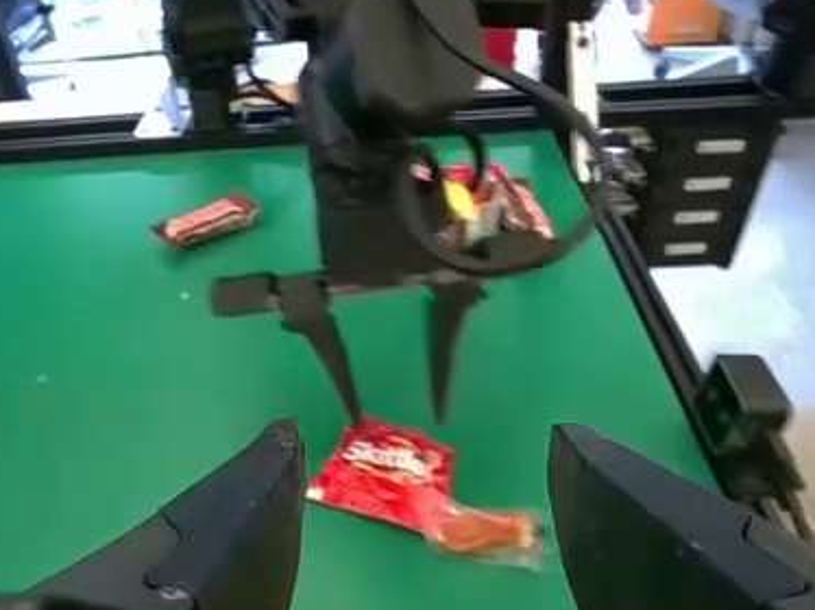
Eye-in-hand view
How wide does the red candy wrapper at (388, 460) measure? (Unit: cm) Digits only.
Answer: 7.0
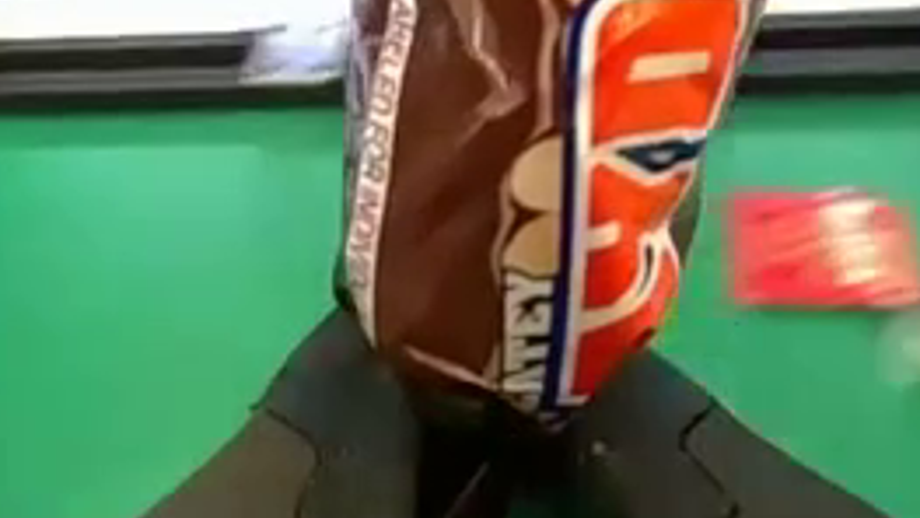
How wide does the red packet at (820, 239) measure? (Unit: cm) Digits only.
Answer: 8.0
